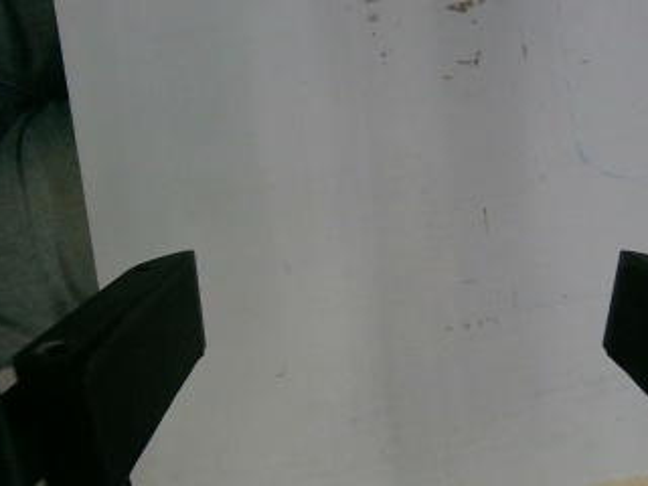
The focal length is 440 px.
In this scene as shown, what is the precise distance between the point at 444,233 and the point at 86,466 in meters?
0.23

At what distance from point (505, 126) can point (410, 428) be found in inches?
7.72

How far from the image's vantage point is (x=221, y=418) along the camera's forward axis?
0.27 metres

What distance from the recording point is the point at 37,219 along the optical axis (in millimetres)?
353

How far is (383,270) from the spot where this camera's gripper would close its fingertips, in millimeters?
157

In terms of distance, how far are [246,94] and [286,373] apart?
0.17 metres

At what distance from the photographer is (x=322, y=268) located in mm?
268

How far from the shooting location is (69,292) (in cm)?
36.9

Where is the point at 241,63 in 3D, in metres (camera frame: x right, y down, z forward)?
(-0.048, -0.106, 0.264)

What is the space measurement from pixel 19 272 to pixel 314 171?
254 millimetres

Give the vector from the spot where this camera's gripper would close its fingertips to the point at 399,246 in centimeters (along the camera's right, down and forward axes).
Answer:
(2.8, -0.5, 15.5)

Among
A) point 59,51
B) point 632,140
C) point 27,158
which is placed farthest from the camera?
point 59,51

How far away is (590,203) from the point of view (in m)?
0.26

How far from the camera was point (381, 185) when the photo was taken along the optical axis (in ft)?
0.87

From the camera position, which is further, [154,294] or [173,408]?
[173,408]

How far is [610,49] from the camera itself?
0.840 ft

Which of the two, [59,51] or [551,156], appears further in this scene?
[59,51]

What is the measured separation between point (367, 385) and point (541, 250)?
137 mm

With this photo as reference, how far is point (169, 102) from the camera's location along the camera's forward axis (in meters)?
0.27

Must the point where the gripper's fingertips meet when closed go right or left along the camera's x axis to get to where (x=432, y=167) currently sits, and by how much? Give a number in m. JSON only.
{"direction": "right", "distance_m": 0.047}

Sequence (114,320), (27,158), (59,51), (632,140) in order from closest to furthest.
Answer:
1. (114,320)
2. (632,140)
3. (27,158)
4. (59,51)

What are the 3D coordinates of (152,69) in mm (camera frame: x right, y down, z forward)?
(-99, -101, 266)

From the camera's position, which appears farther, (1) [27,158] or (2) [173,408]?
(1) [27,158]

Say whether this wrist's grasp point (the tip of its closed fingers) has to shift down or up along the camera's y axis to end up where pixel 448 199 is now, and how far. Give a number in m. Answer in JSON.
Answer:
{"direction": "up", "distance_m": 0.033}

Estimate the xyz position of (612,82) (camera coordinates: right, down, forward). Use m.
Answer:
(0.180, -0.100, 0.257)

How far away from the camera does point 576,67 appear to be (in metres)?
0.26

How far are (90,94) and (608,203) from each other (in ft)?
1.05
